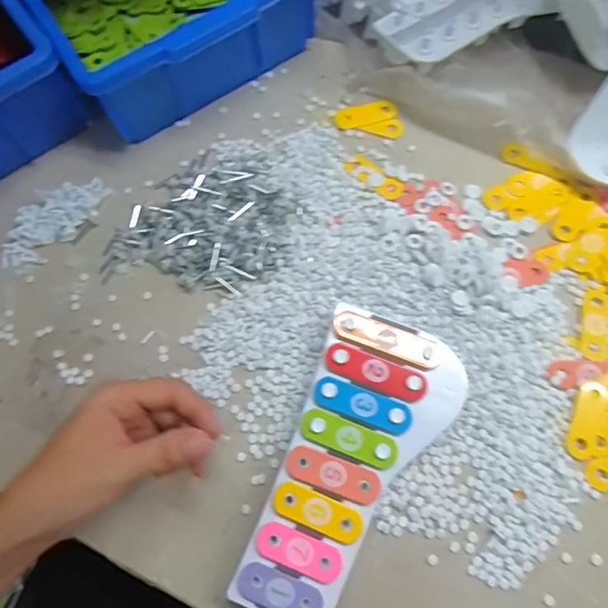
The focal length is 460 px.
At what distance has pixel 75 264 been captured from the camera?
434mm

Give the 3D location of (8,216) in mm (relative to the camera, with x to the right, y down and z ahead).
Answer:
(-280, -83, 439)

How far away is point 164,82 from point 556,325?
0.411 metres

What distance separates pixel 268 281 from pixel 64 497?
225 millimetres

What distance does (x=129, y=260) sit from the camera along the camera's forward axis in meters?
0.435

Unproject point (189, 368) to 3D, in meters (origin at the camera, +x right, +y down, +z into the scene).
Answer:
(-0.099, 0.056, 0.400)

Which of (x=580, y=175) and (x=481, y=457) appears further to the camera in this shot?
(x=580, y=175)

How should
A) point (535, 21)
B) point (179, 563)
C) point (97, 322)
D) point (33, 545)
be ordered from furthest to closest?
point (535, 21) > point (97, 322) > point (179, 563) > point (33, 545)

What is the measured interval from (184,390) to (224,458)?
0.096m

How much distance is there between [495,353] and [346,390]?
0.449ft

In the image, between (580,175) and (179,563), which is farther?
(580,175)

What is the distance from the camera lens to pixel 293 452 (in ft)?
1.116

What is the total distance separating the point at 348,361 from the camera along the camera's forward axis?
357mm

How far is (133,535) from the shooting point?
1.159ft

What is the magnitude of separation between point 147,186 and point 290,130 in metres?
0.155

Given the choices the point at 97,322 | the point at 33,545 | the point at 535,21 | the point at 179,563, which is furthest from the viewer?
the point at 535,21

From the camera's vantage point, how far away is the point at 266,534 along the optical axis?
0.324 metres

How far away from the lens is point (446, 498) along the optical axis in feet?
1.180

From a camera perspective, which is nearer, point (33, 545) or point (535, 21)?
point (33, 545)

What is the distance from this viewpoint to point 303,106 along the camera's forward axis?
1.586ft

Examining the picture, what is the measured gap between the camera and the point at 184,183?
0.455 meters

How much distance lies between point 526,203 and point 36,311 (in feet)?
1.521

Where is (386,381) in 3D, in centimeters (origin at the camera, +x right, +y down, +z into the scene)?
(6.3, 6.0, 35.5)
